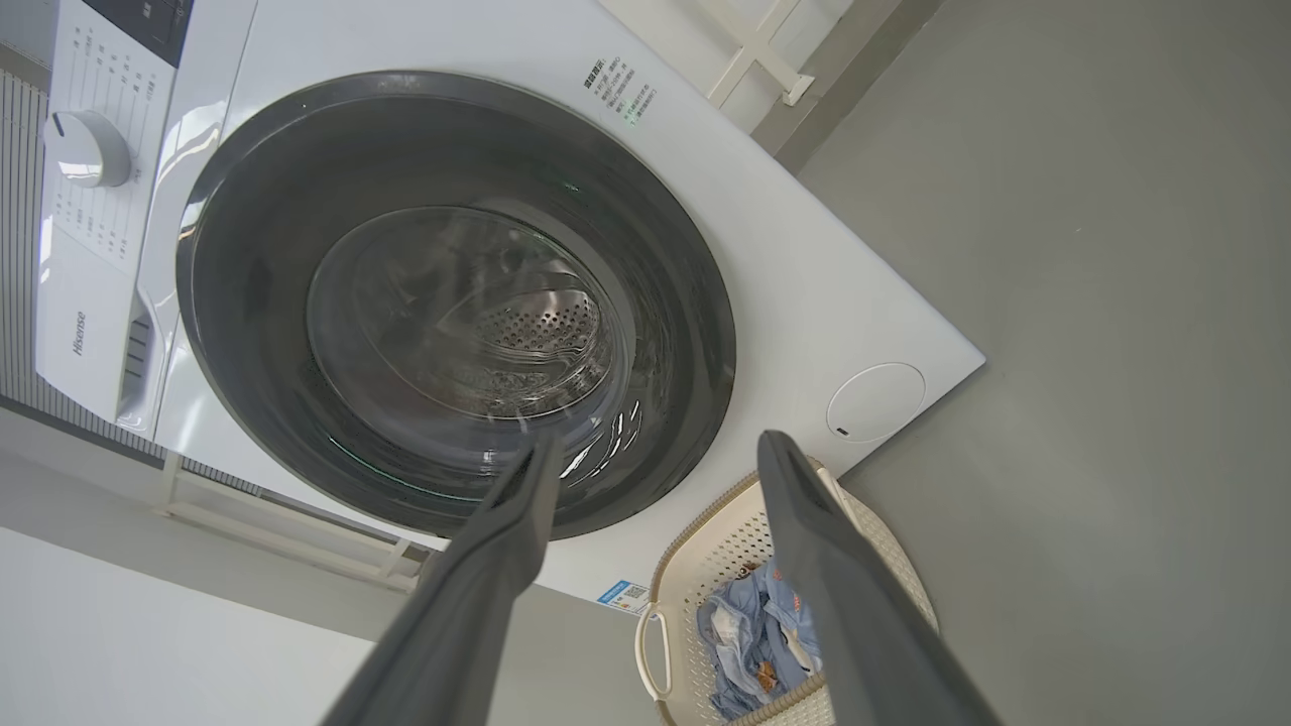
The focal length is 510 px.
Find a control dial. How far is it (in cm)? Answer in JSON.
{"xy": [85, 146], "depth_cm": 33.2}
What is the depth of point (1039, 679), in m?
0.381
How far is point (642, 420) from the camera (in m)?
0.495
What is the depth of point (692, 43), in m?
1.120
